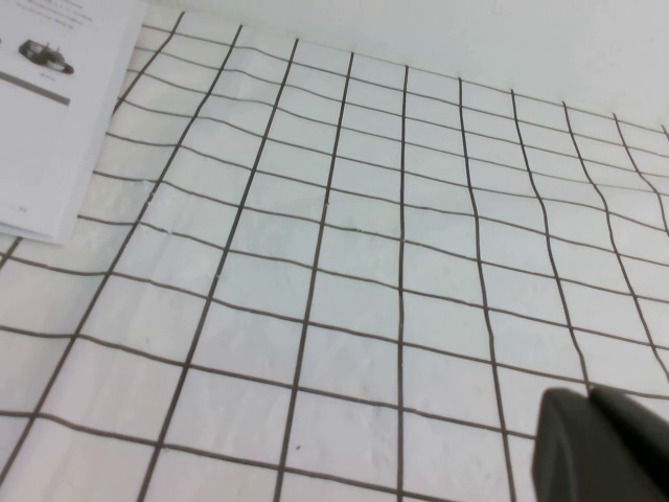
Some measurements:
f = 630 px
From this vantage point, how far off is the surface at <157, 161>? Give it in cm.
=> It's about 37.4 centimeters away.
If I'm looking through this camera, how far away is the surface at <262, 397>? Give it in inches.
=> It's 10.9 inches away.
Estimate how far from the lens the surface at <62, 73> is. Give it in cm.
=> 38.9 centimeters, roughly.
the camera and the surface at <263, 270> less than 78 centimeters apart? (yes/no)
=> yes
